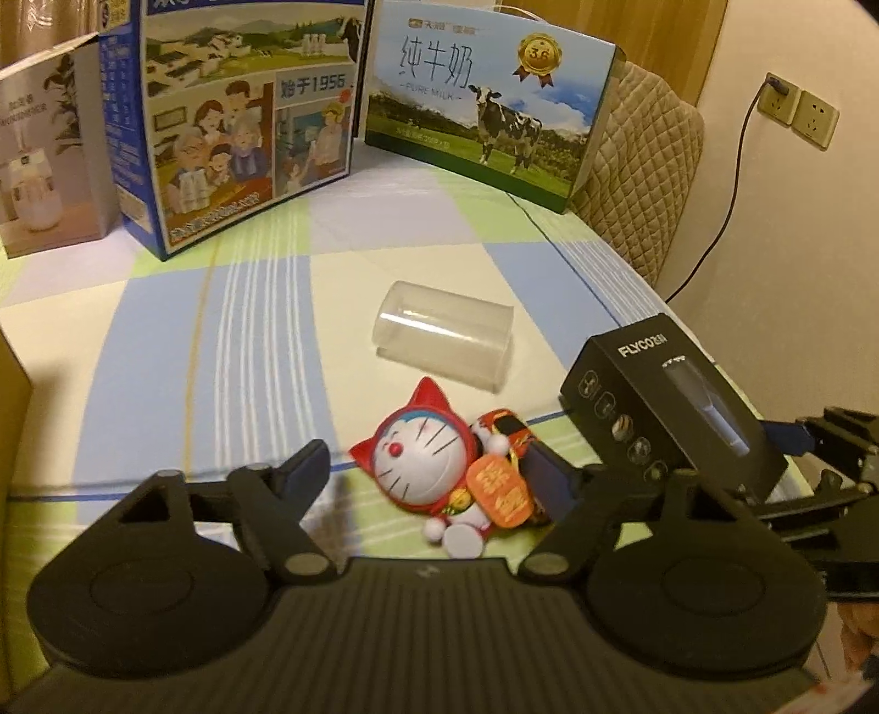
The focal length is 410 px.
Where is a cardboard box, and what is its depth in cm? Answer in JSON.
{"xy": [230, 102], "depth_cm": 23.6}
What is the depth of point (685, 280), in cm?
76.1
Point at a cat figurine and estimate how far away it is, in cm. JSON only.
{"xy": [419, 455], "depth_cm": 15.2}
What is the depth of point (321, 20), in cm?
24.9
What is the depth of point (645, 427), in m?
0.170
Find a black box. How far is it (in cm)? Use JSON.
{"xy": [642, 392], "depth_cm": 17.4}
